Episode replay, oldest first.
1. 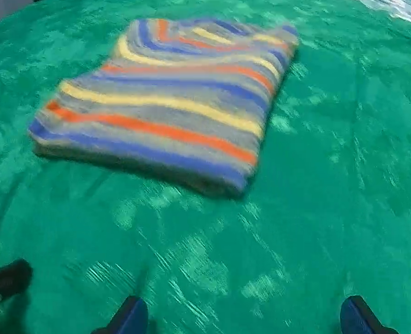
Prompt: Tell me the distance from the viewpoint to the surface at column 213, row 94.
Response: around 0.208 m

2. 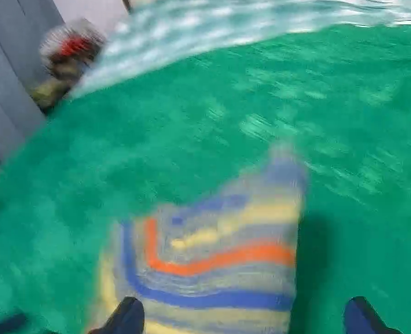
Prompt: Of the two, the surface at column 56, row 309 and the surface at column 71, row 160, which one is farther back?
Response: the surface at column 71, row 160

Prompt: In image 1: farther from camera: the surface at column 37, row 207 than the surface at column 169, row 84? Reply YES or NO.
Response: NO

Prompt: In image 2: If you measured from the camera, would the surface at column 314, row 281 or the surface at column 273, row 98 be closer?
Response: the surface at column 314, row 281

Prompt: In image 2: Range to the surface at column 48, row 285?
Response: around 0.319 m

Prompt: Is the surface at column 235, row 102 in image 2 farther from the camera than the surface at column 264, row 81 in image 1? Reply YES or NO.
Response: YES

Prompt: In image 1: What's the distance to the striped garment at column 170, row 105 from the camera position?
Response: around 0.207 m

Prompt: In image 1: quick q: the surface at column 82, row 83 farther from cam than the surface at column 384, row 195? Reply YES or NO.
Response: YES

